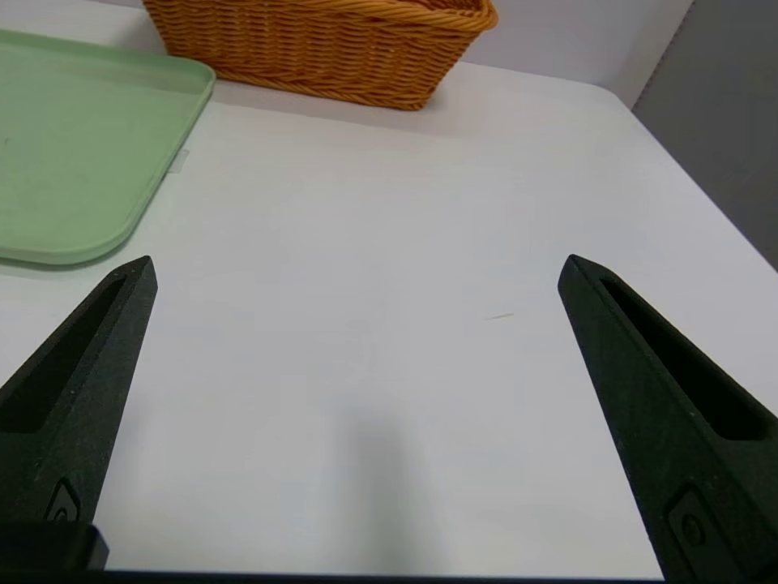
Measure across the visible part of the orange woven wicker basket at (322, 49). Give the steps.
True span ≈ 23.4 cm
Edges: (174, 55), (461, 55)
Span in the image = 461 - 174 = 287 px
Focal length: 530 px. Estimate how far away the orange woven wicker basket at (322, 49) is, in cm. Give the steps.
Distance = focal length * true span / span in the image = 530 * 23.4 / 287 = 43.2 cm
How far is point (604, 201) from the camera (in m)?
0.387
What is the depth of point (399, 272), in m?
0.292
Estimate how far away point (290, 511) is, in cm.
18.6
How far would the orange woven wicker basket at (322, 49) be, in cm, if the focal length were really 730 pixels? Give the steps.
Distance = focal length * true span / span in the image = 730 * 23.4 / 287 = 59.5 cm
